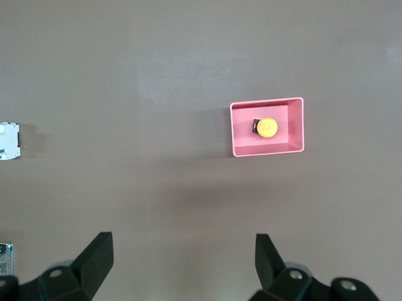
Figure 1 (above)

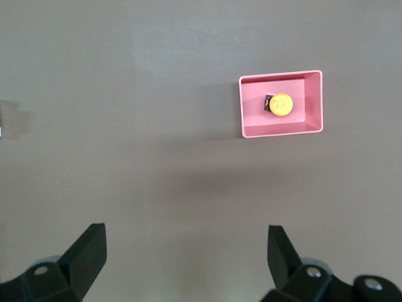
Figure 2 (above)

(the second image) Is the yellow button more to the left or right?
Right

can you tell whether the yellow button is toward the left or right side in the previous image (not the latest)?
Right

